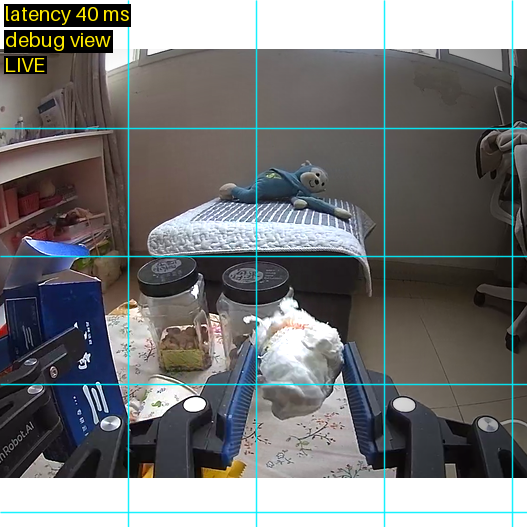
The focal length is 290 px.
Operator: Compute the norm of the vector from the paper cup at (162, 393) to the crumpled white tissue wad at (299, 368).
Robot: 29.5 cm.
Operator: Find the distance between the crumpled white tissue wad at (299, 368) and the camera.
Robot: 9.9 cm.
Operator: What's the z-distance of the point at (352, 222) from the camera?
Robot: 77.6 cm.
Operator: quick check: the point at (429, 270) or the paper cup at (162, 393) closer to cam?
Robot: The paper cup at (162, 393).
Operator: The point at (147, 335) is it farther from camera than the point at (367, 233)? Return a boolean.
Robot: False
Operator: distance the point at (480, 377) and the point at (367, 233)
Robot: 63.1 cm.
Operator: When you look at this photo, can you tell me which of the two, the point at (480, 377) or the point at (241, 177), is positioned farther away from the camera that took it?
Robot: The point at (241, 177).
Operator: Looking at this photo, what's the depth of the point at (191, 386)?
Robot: 40.1 cm.
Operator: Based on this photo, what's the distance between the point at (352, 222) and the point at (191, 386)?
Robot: 60.4 cm.
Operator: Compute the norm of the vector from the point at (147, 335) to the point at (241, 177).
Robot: 87.8 cm.
